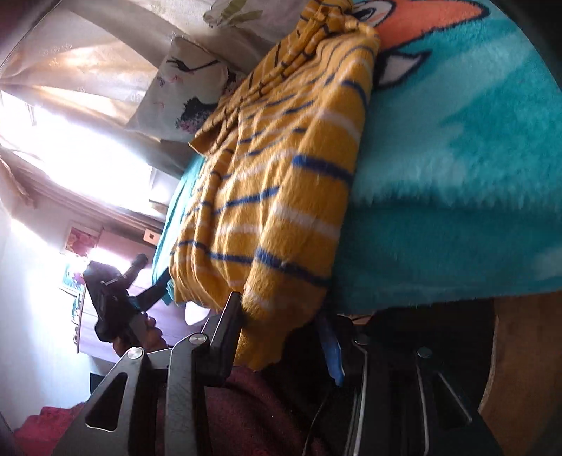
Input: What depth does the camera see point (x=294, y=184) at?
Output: approximately 7.7 centimetres
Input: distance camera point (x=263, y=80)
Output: approximately 22.2 centimetres
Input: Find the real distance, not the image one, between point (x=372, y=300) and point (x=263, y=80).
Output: approximately 27.7 centimetres
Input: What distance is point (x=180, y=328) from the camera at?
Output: approximately 158.7 centimetres
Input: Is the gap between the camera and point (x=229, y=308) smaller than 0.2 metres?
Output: yes
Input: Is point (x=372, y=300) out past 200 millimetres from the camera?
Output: no
